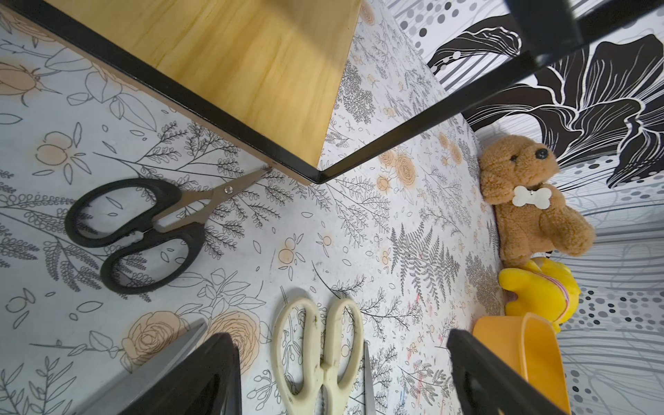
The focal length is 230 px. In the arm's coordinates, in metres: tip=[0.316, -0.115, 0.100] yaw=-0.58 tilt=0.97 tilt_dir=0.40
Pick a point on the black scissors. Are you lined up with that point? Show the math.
Black scissors: pixel (187, 229)
Going straight down, the gripper lands at: (254, 317)
Error right in the image ≈ -0.049 m
Error up in the image ≈ 0.051 m
Image right, in the arm's axes = (cos(yaw), sin(yaw)) = (cos(-0.58), sin(-0.58)) = (0.836, -0.548)
Image up, in the arm's axes = (-sin(yaw), cos(yaw)) = (0.548, 0.836)
Move = error right × image right + error up × image up = -0.049 × (0.836, -0.548) + 0.051 × (0.548, 0.836) = (-0.013, 0.069) m
Target = tip + move = (0.316, -0.115) + (-0.013, 0.069) = (0.303, -0.046) m
Distance to move = √((-0.013)² + 0.069²) = 0.070 m
Lined up (within 0.02 m)? 0.070 ≥ 0.02, so no
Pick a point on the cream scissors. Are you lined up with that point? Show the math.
Cream scissors: pixel (319, 372)
Going straight down, the gripper lands at: (254, 317)
Error right in the image ≈ 0.047 m
Error up in the image ≈ -0.037 m
Image right, in the arm's axes = (cos(yaw), sin(yaw)) = (cos(-0.58), sin(-0.58)) = (0.836, -0.548)
Image up, in the arm's axes = (-sin(yaw), cos(yaw)) = (0.548, 0.836)
Move = error right × image right + error up × image up = 0.047 × (0.836, -0.548) + (-0.037) × (0.548, 0.836) = (0.019, -0.057) m
Target = tip + move = (0.316, -0.115) + (0.019, -0.057) = (0.335, -0.172) m
Distance to move = √(0.019² + (-0.057)²) = 0.060 m
Lined up (within 0.02 m)? 0.060 ≥ 0.02, so no
